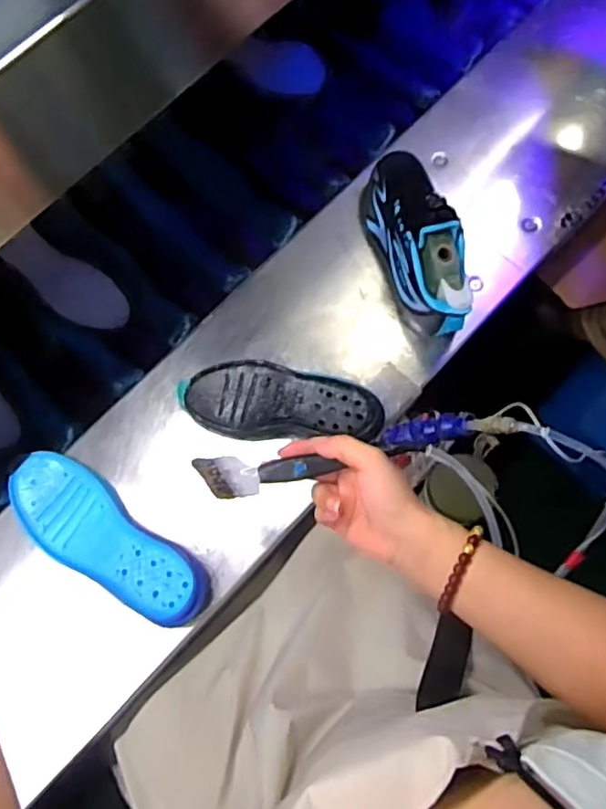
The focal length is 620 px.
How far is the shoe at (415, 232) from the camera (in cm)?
68.6
